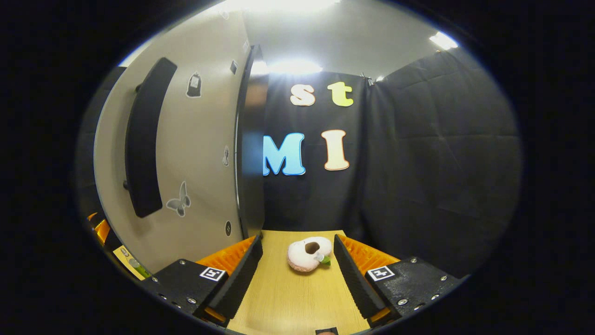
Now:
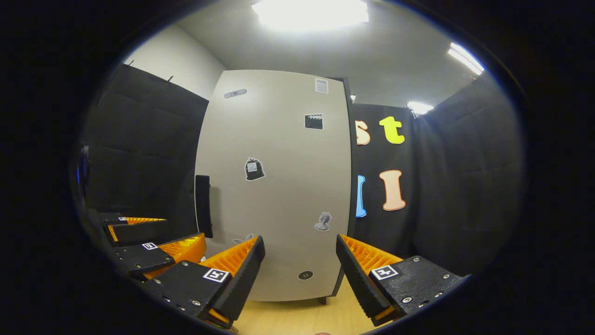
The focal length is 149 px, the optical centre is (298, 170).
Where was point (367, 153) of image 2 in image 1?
[309, 113]
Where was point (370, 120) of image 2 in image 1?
[319, 85]
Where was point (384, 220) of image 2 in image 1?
[326, 180]
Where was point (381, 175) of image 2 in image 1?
[323, 134]
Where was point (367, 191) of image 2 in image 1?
[307, 149]
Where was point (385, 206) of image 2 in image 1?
[326, 166]
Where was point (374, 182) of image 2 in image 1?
[316, 141]
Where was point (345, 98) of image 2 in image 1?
[251, 56]
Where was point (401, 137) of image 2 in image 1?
[350, 101]
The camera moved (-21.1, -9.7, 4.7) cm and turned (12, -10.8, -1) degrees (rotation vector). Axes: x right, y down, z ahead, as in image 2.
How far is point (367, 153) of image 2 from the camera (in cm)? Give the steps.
Match in image 1: (309, 113)
Lens distortion: too large to triangulate
Depth by eye: about 95.1 cm
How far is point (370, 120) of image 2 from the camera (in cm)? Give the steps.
Match in image 1: (319, 85)
Lens distortion: too large to triangulate
Depth by eye: about 103.0 cm
